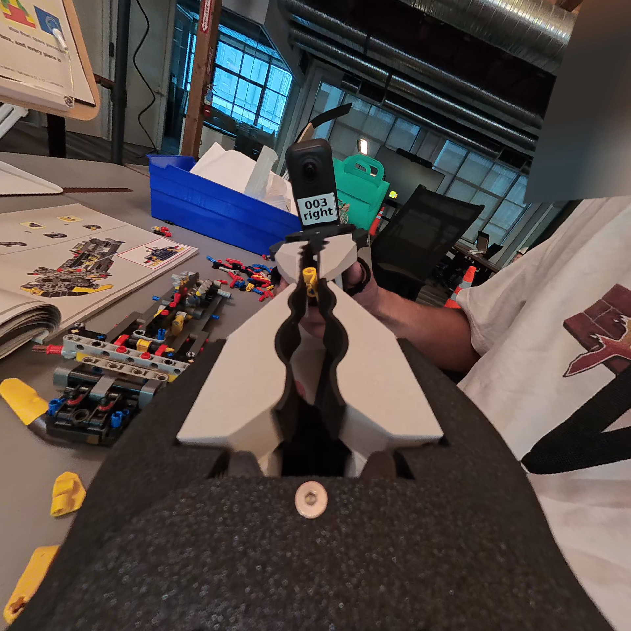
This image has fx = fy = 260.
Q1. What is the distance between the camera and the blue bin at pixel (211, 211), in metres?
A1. approx. 0.493 m

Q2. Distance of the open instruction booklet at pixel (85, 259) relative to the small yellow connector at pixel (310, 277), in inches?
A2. approx. 12.3 in

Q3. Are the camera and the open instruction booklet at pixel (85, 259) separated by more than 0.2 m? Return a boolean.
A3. true

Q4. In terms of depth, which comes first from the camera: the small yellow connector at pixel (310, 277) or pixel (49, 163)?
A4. the small yellow connector at pixel (310, 277)

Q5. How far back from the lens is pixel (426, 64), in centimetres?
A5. approx. 420.8 cm

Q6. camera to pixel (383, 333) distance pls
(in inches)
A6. approx. 3.9 in

